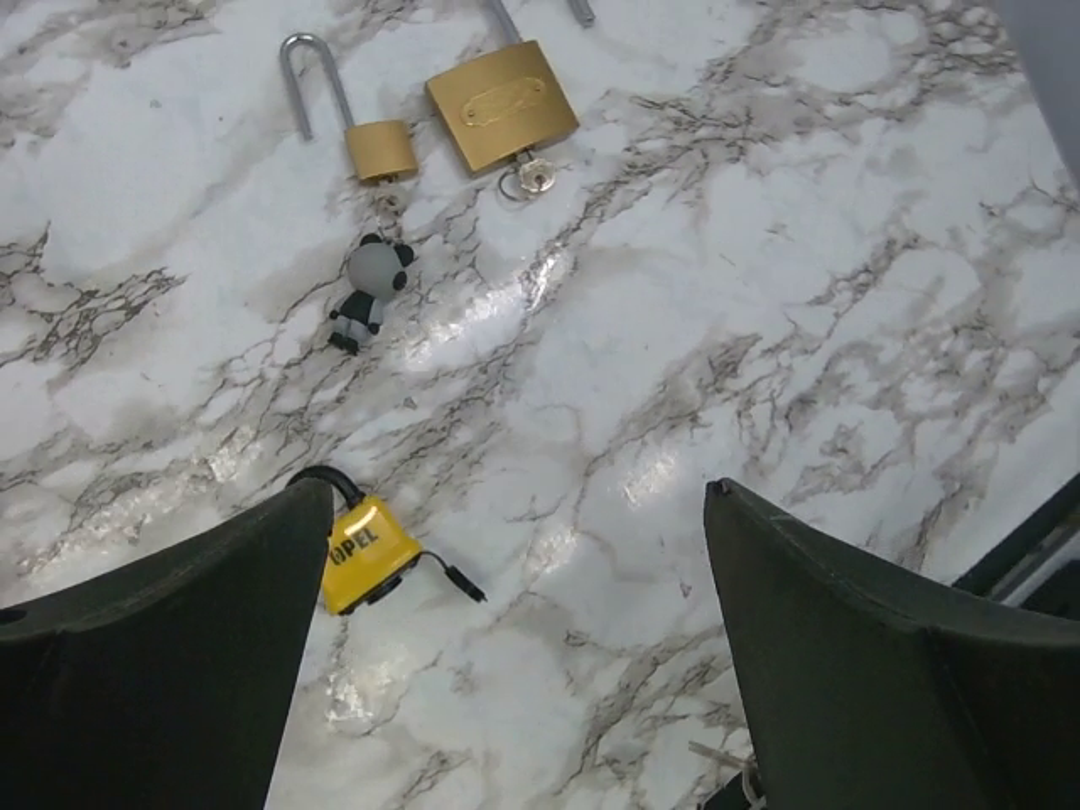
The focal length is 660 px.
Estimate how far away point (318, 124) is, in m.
0.323
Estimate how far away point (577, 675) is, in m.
0.349
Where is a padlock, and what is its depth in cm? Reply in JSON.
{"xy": [500, 102], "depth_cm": 33.4}
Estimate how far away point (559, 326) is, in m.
0.355
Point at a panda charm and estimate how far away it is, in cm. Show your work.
Pixel: (377, 265)
Edge pixels: (347, 352), (387, 243)
Apparent size = √((387 - 347)² + (352 - 243)²) = 116 px
True size ≈ 5.4 cm
Depth = focal length × true size / apparent size = 660 × 5.4 / 116 = 30.7 cm
